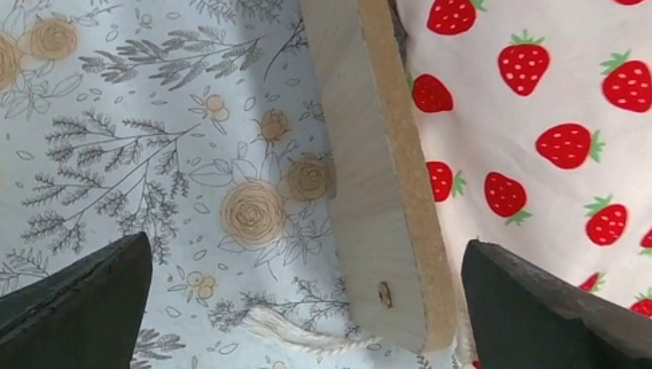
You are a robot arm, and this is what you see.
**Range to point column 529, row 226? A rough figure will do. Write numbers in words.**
twenty centimetres

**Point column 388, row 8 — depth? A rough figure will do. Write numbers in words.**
twenty-two centimetres

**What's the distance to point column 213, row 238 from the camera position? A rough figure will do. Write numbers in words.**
thirty-four centimetres

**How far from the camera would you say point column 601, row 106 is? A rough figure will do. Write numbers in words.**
nineteen centimetres

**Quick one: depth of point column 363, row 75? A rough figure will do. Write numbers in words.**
twenty-three centimetres

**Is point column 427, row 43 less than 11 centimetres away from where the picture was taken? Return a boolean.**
false

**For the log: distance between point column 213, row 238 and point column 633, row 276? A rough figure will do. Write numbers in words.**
twenty-two centimetres

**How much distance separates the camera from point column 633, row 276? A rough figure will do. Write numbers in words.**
twenty-two centimetres

